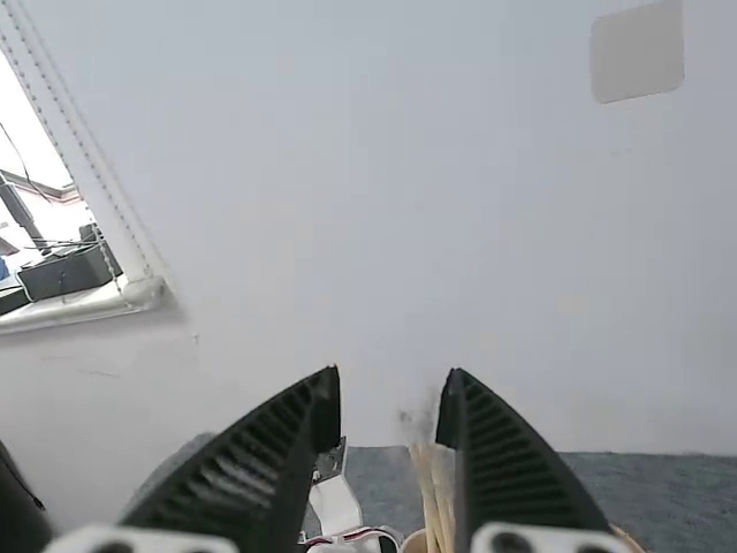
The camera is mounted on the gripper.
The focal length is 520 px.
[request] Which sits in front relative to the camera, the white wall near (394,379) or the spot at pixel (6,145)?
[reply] white wall near (394,379)
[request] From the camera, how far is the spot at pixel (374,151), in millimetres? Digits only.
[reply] 454
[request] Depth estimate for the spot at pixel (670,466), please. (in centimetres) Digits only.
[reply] 48.6
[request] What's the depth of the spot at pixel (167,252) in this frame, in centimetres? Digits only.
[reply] 60.6
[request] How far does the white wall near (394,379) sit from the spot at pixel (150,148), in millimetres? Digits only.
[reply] 357
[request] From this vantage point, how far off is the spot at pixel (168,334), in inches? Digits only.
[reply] 26.7
